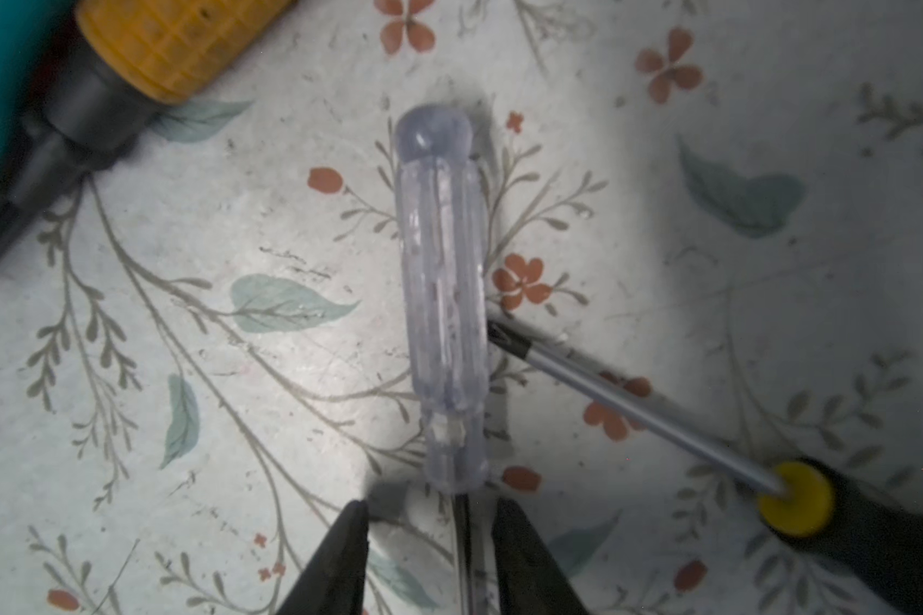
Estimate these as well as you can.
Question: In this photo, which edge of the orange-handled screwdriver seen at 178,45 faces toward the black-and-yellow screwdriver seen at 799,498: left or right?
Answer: right

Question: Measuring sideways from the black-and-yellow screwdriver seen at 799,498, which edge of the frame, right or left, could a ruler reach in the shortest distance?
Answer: right

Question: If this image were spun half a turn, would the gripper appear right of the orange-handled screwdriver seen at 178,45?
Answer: no

